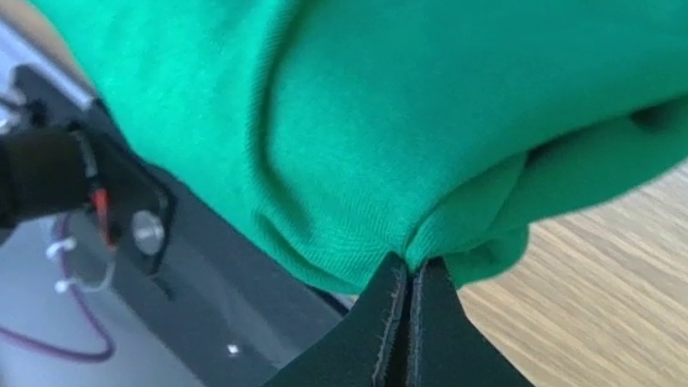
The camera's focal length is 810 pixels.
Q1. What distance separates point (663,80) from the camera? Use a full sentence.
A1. Point (663,80) is at a depth of 8 inches.

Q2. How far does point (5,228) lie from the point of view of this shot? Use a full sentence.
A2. The range from the camera to point (5,228) is 21 inches.

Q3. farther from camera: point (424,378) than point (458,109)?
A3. No

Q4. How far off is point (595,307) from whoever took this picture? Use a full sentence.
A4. From the lens, point (595,307) is about 14 inches away.

